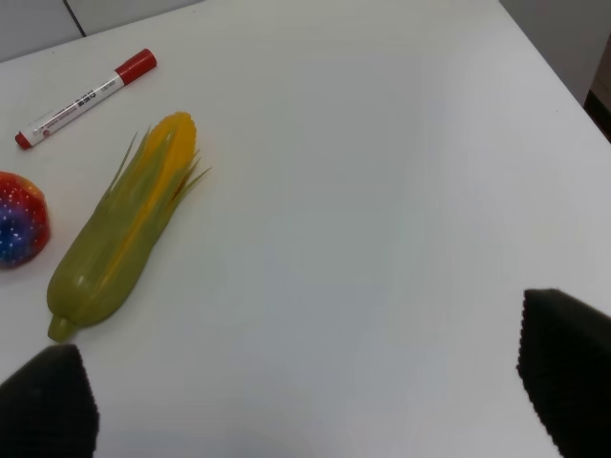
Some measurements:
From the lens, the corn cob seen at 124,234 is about 427 millimeters away.
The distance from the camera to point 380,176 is 488 millimeters.
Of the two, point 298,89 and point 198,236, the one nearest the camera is point 198,236.
